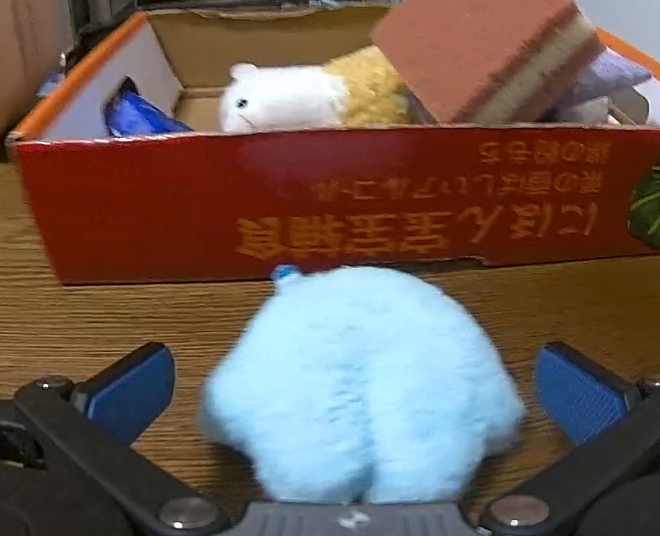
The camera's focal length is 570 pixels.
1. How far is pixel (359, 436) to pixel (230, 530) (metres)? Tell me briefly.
The real-world distance between pixel (359, 436) and pixel (230, 530) is approximately 0.089 m.
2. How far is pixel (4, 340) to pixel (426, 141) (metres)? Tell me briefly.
The real-world distance between pixel (4, 340) and pixel (426, 141) is approximately 0.187 m.
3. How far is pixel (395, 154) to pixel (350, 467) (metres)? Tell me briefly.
The real-world distance between pixel (395, 154) and pixel (350, 467) is approximately 0.112 m.
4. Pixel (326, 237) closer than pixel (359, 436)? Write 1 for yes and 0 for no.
0
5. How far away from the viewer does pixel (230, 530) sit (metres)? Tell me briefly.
From the viewpoint of this photo, pixel (230, 530) is 0.061 m away.
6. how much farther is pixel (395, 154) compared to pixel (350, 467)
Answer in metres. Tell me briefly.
With pixel (350, 467) set to zero depth, pixel (395, 154) sits at 0.060 m.
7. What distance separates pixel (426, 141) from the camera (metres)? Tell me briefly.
In this image, the depth of pixel (426, 141) is roughly 0.199 m.
